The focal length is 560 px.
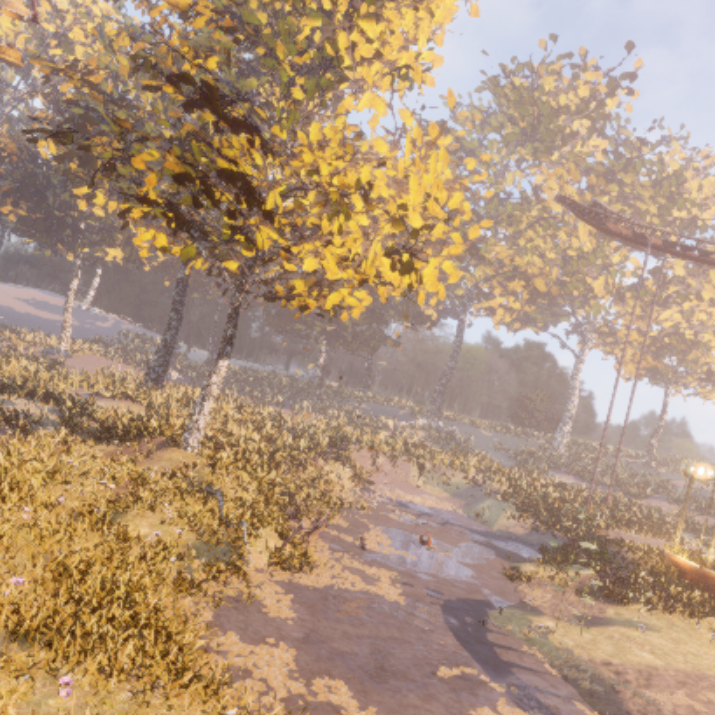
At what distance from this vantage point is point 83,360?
5320 cm

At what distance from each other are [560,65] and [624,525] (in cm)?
4694

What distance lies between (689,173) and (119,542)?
60907 mm

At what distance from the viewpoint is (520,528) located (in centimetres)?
2930

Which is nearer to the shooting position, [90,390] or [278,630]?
[278,630]

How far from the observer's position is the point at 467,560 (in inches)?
828

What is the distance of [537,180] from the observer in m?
63.8

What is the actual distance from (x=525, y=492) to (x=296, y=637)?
24989 mm

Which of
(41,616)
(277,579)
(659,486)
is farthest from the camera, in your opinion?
(659,486)

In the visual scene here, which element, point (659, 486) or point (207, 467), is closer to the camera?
point (207, 467)

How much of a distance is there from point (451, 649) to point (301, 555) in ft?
15.2

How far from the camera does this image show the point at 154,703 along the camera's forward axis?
6867 millimetres

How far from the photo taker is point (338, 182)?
16550mm

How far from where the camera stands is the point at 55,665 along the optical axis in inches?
275

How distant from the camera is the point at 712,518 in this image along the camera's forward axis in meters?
43.7

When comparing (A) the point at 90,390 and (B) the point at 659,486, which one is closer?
(A) the point at 90,390

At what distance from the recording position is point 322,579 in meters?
14.3

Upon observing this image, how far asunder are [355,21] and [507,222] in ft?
133

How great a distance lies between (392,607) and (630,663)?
5377 millimetres

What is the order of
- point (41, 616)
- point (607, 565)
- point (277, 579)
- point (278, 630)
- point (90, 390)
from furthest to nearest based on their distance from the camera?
point (90, 390) → point (607, 565) → point (277, 579) → point (278, 630) → point (41, 616)

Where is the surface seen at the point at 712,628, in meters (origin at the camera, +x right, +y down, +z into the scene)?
(10.23, 7.97, 17.78)

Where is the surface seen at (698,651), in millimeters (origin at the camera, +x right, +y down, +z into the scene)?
(8755, 7703, 15793)

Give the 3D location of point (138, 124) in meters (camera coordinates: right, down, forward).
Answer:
(-11.45, -12.06, 27.96)
